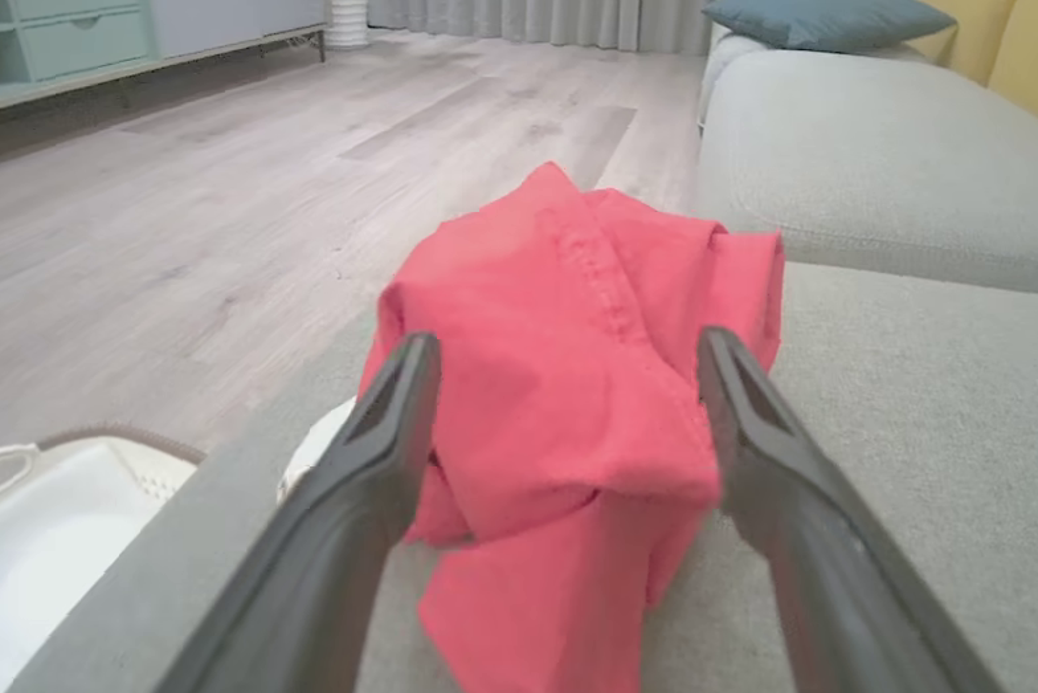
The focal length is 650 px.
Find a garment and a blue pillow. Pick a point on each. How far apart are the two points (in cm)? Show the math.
Garment: pixel (567, 286), depth ≈ 23.7 cm
Blue pillow: pixel (832, 15), depth ≈ 157.1 cm
Gap in the image plane ≈ 94.5 cm
Depth gap = 157.1 - 23.7 = 133.4 cm
Straight-line distance = sqrt(gap in the image plane^2 + depth gap^2) = sqrt(94.5^2 + 133.4^2) = 163.5 cm
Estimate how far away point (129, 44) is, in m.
1.92
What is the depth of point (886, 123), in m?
0.88
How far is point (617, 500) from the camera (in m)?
0.18
